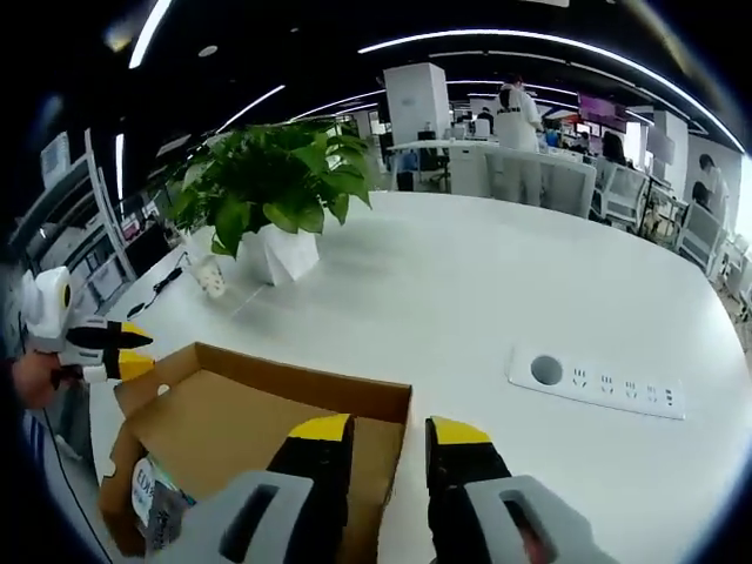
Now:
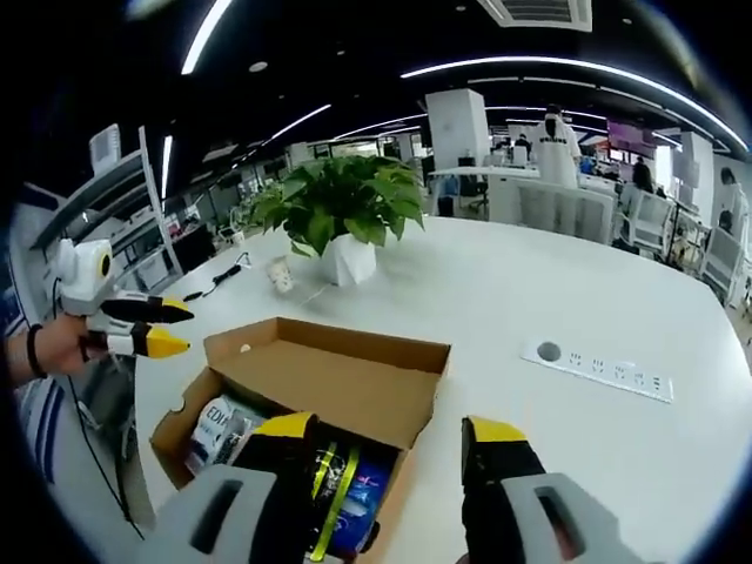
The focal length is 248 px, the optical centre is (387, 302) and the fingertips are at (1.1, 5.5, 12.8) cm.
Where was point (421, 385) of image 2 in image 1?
[382, 442]
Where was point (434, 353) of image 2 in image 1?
[391, 394]
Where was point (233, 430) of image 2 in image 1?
[159, 507]
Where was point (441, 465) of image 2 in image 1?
[408, 547]
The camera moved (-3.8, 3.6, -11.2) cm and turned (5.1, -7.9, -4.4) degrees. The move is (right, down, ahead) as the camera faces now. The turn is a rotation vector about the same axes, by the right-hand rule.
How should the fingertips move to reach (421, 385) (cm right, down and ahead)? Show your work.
Match in image 1: (382, 442)
Lens distortion: too large to triangulate
Estimated depth ≈ 27.4 cm
Right of the camera ≈ 3.9 cm
Down from the camera ≈ 9.6 cm
Offset = (right, down, depth) - fingertips = (3.9, 9.6, 27.4) - (1.1, 5.5, 12.8) = (2.8, 4.1, 14.6) cm
If I closed now, would that point be between the fingertips? no
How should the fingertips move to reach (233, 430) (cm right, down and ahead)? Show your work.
Match in image 1: (159, 507)
Lens distortion: too large to triangulate
Estimated depth ≈ 21.2 cm
Right of the camera ≈ -17.3 cm
Down from the camera ≈ 14.3 cm
Offset = (right, down, depth) - fingertips = (-17.3, 14.3, 21.2) - (1.1, 5.5, 12.8) = (-18.4, 8.8, 8.4) cm
If I closed now, would that point be between the fingertips? no
